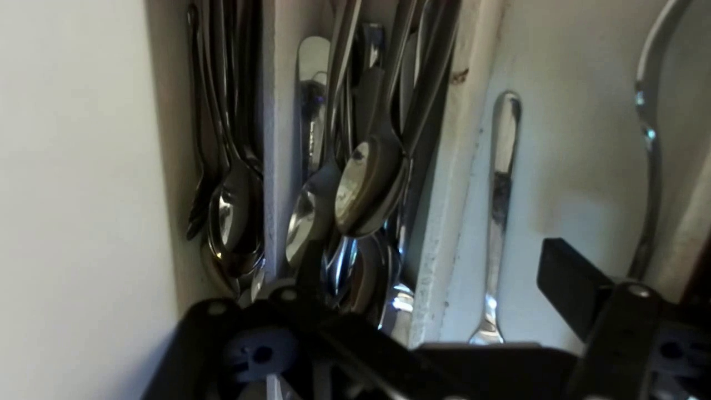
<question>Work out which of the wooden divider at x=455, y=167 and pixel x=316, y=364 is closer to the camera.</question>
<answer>pixel x=316, y=364</answer>
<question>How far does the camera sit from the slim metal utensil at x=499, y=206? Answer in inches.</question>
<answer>7.1 in</answer>
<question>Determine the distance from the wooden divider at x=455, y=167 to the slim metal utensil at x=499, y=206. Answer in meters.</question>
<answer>0.030 m</answer>
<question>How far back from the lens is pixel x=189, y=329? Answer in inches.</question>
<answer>4.0 in</answer>
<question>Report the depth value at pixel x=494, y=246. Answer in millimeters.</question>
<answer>187 mm</answer>
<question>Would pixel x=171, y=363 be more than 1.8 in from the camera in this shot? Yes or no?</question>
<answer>yes</answer>
